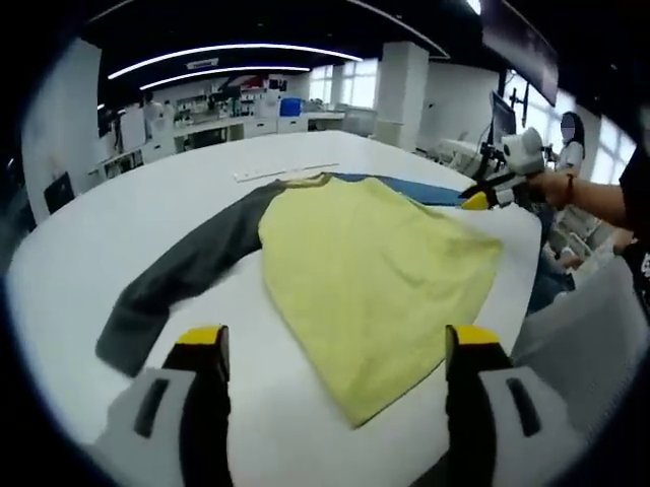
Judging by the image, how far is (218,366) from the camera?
68 millimetres

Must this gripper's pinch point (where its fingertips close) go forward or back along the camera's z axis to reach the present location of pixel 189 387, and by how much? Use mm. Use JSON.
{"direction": "back", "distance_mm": 76}

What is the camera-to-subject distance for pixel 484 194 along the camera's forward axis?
29.8 cm

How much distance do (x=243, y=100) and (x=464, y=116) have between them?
5478mm

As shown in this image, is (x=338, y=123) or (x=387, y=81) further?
(x=387, y=81)

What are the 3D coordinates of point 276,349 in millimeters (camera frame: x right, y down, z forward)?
(-52, 100, 169)

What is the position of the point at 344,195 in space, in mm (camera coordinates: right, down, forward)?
(21, -87, 424)

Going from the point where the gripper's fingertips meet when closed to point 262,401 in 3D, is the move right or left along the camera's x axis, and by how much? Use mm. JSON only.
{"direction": "left", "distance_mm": 55}

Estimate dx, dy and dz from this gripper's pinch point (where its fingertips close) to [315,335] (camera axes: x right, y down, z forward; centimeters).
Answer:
(-1.5, 3.9, 6.0)

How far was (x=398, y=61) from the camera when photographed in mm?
3231

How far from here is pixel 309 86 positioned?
540.1cm

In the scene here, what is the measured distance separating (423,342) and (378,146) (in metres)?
0.905

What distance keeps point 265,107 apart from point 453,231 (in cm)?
253.7

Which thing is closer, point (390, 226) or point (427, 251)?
point (427, 251)

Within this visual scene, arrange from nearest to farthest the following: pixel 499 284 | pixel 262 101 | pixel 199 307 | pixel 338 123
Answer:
pixel 199 307 < pixel 499 284 < pixel 262 101 < pixel 338 123

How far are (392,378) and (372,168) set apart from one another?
564 mm

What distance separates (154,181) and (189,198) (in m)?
0.292

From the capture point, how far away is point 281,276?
24.0 centimetres

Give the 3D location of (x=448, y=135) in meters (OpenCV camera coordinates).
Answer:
(2.677, -2.422, 4.088)

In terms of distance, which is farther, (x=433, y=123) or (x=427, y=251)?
(x=433, y=123)

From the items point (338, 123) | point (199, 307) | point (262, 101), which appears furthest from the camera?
point (338, 123)

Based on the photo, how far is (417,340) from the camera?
0.181 metres

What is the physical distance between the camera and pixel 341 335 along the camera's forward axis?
0.608ft

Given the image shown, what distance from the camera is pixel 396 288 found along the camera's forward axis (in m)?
0.236

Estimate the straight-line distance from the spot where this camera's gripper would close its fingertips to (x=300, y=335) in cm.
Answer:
7.7

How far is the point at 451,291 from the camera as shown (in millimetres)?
233

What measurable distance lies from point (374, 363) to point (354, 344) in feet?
0.085
